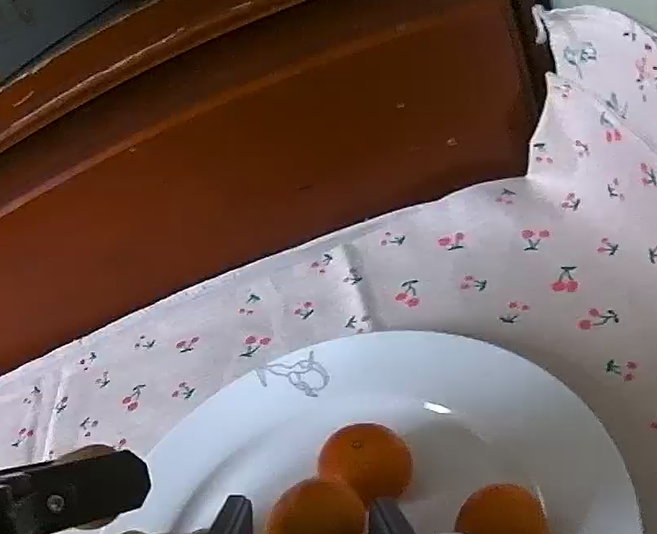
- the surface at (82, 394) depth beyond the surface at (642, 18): 4.5 inches
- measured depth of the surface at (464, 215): 12.7 inches
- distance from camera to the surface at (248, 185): 13.1 inches
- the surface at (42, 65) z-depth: 10.4 inches
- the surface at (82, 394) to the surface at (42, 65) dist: 7.3 inches
